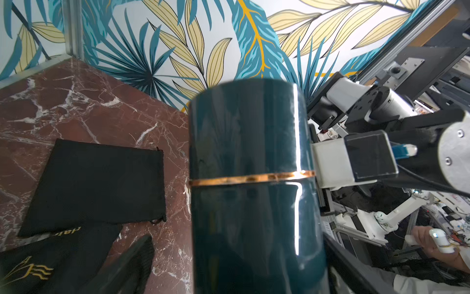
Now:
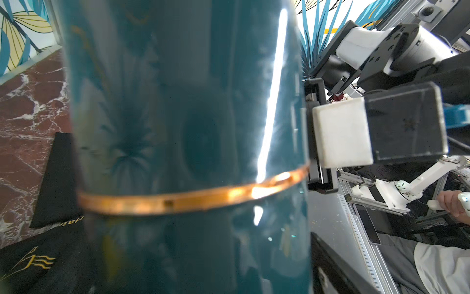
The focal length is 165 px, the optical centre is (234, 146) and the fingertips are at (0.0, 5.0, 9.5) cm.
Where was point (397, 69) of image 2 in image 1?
[374, 118]
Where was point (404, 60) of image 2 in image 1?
[379, 112]
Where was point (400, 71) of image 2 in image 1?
[377, 120]
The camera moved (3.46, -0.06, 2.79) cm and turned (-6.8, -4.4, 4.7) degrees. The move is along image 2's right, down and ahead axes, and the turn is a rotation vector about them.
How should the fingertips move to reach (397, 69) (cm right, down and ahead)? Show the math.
Same point in image 1: (374, 118)
Lens distortion: small, but non-square pixels can throw off triangulation
Estimated depth ~ 18.0 cm
Right of the camera ~ 17.8 cm
Down from the camera ~ -7.9 cm
Offset = (right, down, depth) - fingertips = (17.8, -7.9, 18.0) - (0.0, 5.0, 9.5) = (17.8, -12.9, 8.5) cm
Between the fingers? no
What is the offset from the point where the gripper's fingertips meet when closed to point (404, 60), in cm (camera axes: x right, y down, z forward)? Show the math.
Same point in image 1: (379, 112)
Lens distortion: small, but non-square pixels can throw off triangulation
Estimated depth ~ 17.8 cm
Right of the camera ~ 18.4 cm
Down from the camera ~ -8.7 cm
Offset = (right, down, depth) - fingertips = (18.4, -8.7, 17.8) - (0.0, 5.0, 9.5) = (18.4, -13.7, 8.3) cm
Between the fingers? no
